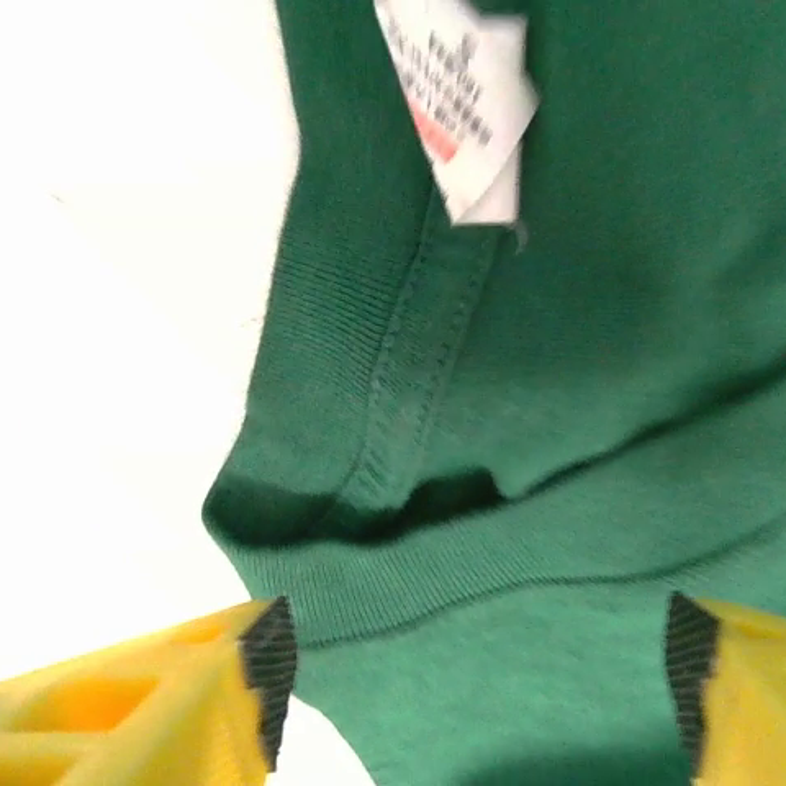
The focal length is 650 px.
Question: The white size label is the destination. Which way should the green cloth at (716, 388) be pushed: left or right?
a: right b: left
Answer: b

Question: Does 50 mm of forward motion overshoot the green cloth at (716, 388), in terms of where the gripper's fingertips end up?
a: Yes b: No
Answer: a

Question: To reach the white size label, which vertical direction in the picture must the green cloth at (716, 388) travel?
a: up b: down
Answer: a

